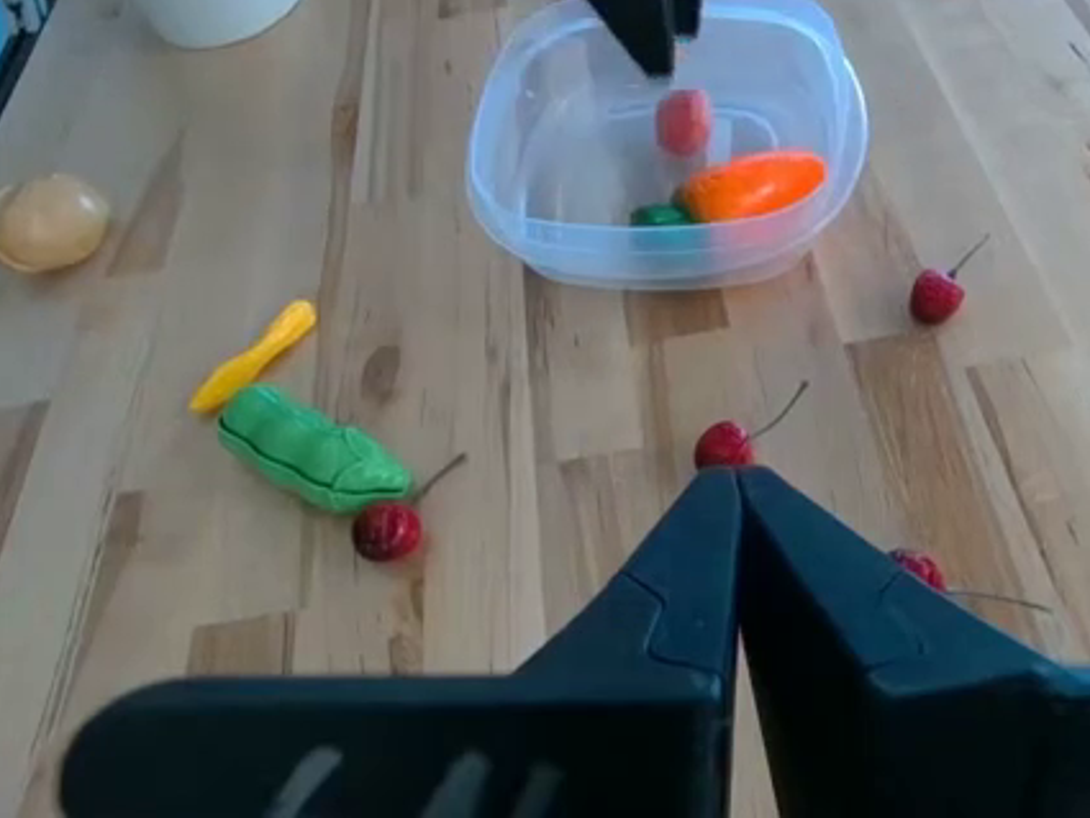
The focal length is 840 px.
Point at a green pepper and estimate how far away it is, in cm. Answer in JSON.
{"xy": [309, 455], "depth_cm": 31.6}
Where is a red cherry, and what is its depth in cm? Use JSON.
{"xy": [388, 521], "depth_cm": 31.3}
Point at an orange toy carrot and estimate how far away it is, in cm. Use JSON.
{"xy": [747, 188], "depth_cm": 35.7}
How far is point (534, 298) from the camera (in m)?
0.39
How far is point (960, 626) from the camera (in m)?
0.07
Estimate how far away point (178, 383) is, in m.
0.38
